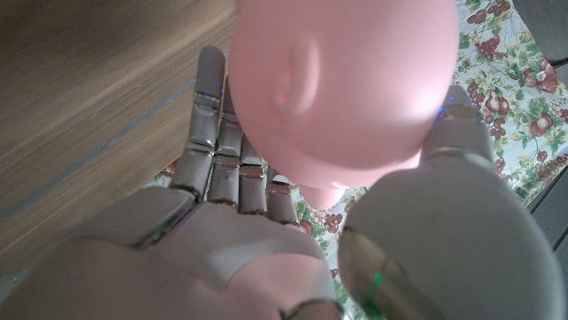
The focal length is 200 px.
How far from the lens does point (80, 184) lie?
0.35 metres

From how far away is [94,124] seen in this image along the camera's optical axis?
0.26 metres

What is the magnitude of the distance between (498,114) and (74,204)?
4.000ft

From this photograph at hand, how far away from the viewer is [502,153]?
68.9cm

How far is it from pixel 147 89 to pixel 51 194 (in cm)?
22.9

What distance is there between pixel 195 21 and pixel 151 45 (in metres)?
0.06

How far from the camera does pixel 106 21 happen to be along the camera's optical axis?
0.595 feet

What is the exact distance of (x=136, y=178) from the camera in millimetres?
478

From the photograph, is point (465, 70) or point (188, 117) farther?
point (465, 70)

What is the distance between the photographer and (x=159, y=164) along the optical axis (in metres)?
0.51

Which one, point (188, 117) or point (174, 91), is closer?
point (174, 91)

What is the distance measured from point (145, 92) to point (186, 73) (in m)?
0.07

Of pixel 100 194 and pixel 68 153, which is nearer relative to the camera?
pixel 68 153

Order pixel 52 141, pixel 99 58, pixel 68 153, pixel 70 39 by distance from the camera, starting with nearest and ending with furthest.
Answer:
pixel 70 39, pixel 99 58, pixel 52 141, pixel 68 153

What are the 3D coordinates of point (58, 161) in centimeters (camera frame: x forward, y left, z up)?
(27.2, 31.4, 0.7)

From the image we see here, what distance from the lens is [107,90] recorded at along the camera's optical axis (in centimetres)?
23.7

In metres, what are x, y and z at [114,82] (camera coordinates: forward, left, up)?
(0.235, 0.204, 0.093)

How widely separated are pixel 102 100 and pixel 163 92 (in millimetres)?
79

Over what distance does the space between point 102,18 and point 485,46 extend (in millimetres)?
1083

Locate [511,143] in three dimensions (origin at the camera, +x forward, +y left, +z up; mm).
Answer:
(694, -782, 76)

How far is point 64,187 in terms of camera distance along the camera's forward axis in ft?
1.06

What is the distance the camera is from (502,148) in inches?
27.18

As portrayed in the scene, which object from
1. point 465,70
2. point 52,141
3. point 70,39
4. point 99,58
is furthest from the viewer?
point 465,70
